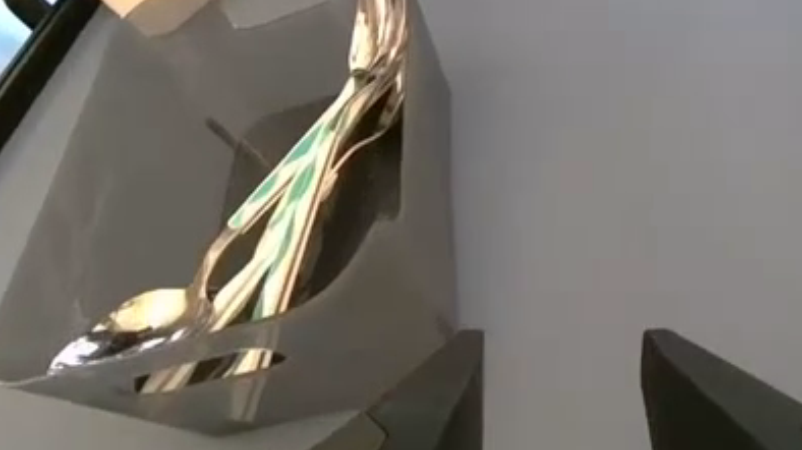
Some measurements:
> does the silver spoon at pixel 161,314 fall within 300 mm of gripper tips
yes
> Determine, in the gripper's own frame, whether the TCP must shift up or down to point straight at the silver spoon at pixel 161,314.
down
